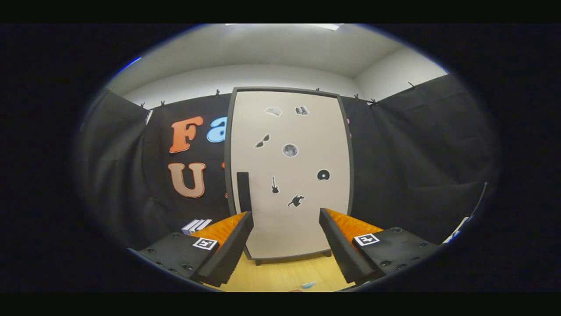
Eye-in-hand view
### How far does the camera sit from the surface at x=338, y=224?
106mm

### How far would I have to move to get from the surface at x=341, y=208 to the surface at x=193, y=194 in a straight line?
844mm

### Measure the surface at x=323, y=165 to the surface at x=292, y=220, straight line.
214mm

### What's the distance to the surface at x=341, y=208 from the camera position?
422mm

